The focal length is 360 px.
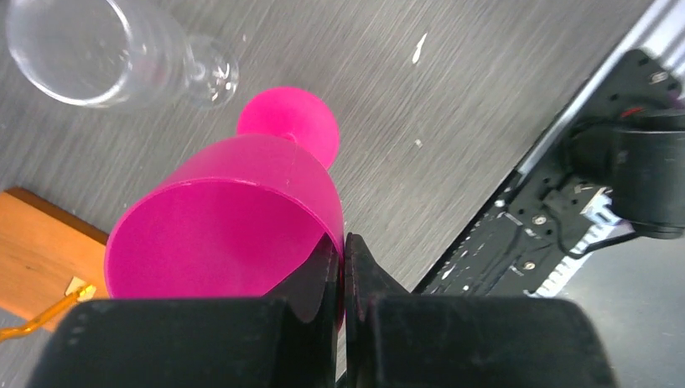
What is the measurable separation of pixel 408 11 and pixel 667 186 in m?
0.248

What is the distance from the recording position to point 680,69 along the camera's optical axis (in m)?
0.351

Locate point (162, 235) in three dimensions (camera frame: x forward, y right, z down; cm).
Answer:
(13.7, -6.8, 1.6)

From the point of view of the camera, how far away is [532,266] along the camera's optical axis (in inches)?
15.41

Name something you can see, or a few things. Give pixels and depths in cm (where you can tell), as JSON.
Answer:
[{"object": "bowl wall", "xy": [226, 217], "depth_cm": 15.8}, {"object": "clear glass", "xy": [101, 49]}]

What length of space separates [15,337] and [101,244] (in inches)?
3.87

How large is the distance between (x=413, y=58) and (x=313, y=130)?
6.11 inches

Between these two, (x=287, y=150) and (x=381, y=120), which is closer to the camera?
(x=287, y=150)

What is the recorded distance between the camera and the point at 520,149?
0.368 m

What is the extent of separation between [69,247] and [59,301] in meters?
0.063

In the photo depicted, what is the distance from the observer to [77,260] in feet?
1.201

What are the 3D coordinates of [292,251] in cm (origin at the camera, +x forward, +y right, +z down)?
(16.5, -2.3, 2.6)

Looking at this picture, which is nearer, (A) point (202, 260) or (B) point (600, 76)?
(A) point (202, 260)

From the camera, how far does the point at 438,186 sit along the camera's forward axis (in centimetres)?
37.5

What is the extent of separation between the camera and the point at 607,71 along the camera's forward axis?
0.349 meters

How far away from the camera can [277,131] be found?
0.796 ft

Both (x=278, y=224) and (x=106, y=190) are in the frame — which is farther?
(x=106, y=190)

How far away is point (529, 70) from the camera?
349 millimetres
